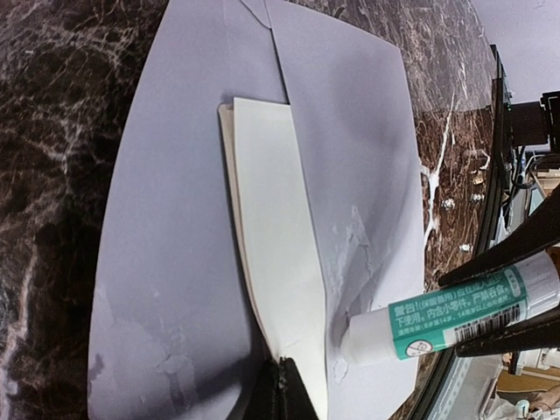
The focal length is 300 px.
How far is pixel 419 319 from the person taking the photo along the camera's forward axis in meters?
0.091

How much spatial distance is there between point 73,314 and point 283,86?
0.093m

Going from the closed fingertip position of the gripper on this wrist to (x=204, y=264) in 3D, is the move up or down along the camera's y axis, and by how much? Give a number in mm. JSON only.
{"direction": "up", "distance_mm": 40}

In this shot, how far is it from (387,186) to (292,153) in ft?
0.194

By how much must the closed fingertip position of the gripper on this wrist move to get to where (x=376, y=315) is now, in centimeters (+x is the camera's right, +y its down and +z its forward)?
(3.6, -1.5, 1.0)

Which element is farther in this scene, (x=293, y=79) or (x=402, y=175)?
(x=402, y=175)

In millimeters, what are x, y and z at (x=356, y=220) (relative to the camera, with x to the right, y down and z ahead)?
(34, 4, 117)

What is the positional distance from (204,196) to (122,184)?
22 mm

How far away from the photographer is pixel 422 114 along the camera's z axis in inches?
6.34

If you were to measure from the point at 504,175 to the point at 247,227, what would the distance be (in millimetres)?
378

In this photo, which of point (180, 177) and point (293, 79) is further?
point (293, 79)

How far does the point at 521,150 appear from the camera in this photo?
33.0 cm

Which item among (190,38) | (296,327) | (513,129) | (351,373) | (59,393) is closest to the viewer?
(59,393)

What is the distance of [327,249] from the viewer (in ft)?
0.350

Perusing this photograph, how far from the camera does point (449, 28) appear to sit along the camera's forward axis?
0.218 meters

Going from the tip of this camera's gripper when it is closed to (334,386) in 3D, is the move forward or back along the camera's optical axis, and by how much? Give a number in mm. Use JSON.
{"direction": "forward", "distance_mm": 19}

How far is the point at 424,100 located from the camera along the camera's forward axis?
0.165 m

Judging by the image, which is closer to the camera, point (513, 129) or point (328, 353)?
point (328, 353)

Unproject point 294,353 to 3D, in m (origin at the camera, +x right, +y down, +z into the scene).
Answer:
(0.008, 0.050, 0.097)

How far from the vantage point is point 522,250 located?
0.071 m

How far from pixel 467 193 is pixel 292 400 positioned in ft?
0.743

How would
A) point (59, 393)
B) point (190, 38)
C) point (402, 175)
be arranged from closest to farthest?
point (59, 393), point (190, 38), point (402, 175)

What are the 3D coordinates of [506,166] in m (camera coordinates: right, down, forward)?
(0.301, -0.057, 0.303)

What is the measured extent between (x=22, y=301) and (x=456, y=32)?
0.371 meters

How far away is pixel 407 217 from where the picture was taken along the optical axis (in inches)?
5.68

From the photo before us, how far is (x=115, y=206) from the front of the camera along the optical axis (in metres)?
0.065

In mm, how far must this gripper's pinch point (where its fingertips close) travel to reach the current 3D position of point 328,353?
25
